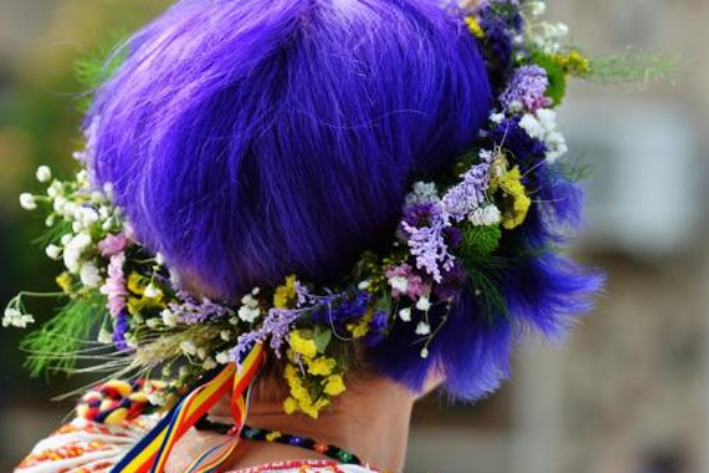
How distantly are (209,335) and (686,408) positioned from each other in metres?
19.2

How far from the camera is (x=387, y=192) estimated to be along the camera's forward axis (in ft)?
10.8

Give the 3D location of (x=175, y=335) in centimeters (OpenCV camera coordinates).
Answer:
(-17, 9, 349)

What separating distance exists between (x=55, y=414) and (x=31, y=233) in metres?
3.57

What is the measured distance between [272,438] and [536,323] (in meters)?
0.32

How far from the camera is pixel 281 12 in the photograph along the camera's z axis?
334cm

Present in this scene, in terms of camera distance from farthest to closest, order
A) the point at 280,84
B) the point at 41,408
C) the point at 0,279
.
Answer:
the point at 41,408 > the point at 0,279 > the point at 280,84

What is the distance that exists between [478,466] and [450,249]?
19.8 m

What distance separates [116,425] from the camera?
12.4 feet

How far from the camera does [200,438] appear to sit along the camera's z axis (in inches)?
138

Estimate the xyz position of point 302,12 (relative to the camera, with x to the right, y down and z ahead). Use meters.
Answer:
(-0.05, -0.20, 3.35)

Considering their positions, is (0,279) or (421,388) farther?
(0,279)

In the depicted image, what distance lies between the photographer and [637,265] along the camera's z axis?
74.6 ft

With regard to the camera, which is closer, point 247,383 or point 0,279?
point 247,383

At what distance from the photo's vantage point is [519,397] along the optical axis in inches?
909

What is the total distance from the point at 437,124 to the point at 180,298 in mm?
296

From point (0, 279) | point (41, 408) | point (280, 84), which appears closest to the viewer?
point (280, 84)

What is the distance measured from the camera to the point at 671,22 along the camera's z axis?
22.6 metres

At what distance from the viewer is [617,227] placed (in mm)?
22279

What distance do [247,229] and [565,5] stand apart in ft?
64.4

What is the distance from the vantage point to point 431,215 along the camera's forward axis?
3307 millimetres

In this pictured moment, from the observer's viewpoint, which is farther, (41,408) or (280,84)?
(41,408)

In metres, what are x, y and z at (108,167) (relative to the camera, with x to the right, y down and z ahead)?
(-0.23, -0.07, 3.54)
